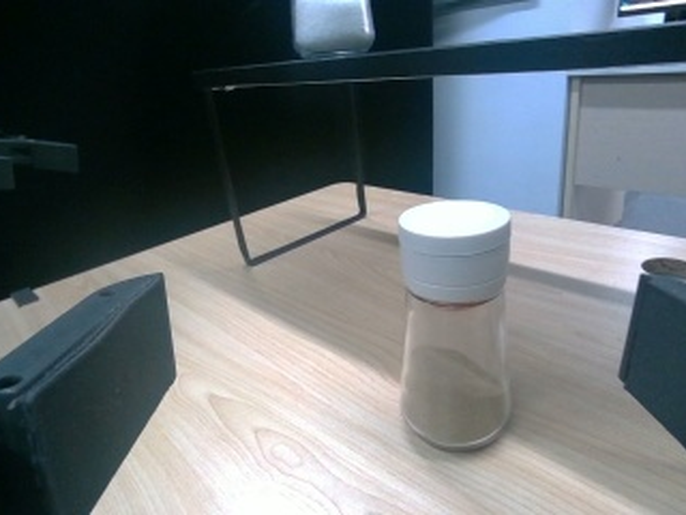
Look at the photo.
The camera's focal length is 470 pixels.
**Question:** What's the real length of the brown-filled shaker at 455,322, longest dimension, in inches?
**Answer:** 6.6 inches

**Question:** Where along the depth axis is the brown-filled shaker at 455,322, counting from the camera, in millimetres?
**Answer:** 286 millimetres

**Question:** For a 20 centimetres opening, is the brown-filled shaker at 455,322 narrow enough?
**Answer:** yes

